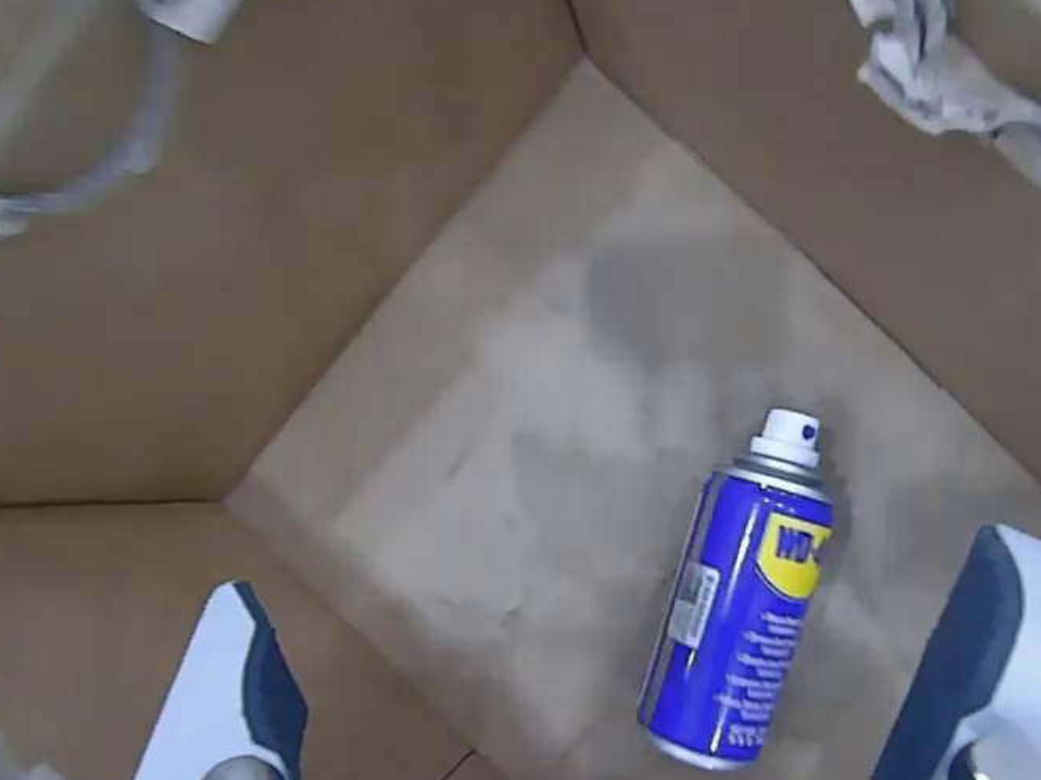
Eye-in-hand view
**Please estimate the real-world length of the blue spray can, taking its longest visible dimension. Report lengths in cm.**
11.6 cm

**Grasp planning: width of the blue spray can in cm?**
4.3 cm

